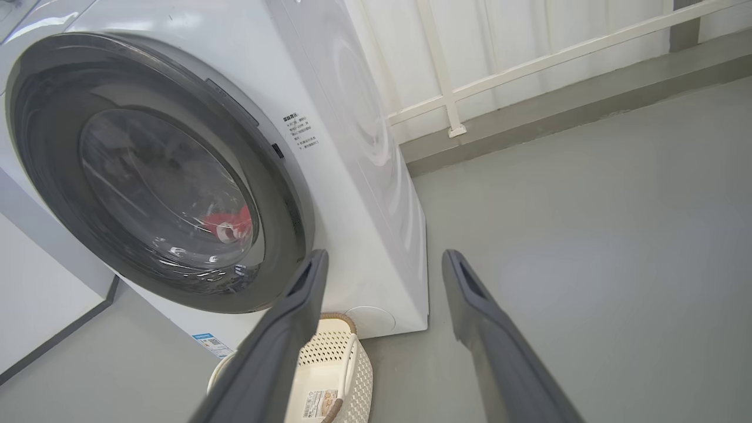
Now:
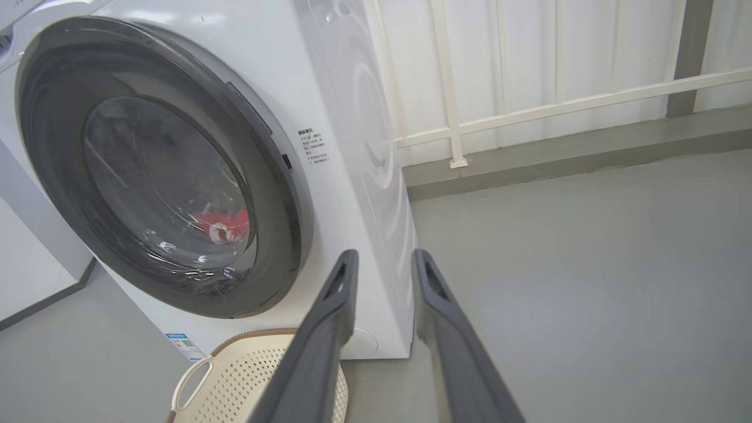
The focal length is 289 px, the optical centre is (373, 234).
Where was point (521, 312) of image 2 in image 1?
[535, 272]
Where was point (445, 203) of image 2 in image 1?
[447, 174]
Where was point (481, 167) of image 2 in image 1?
[480, 132]
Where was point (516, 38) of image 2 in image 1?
out of view
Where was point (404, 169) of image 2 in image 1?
[402, 145]
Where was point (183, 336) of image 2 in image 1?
[209, 335]
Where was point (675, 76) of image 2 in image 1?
[675, 6]
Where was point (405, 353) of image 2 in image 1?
[423, 326]
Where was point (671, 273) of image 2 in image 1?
[685, 214]
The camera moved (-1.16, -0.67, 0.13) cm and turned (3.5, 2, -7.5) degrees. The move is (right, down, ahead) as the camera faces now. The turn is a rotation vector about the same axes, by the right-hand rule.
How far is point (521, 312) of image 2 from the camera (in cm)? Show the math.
Match in image 1: (535, 272)
Lens distortion: small
With the camera's turn undone = (535, 272) rotated by (-3.5, -2, 7.5) degrees = (516, 309)
Parallax in x = 516 - 521 = -5 px, too small to triangulate
Depth ≈ 66.1 cm
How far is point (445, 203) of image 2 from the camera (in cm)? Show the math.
Match in image 1: (447, 174)
Lens distortion: small
With the camera's turn undone = (447, 174) rotated by (-3.5, -2, 7.5) degrees = (442, 202)
Parallax in x = 442 - 445 = -3 px, too small to triangulate
Depth ≈ 122.0 cm
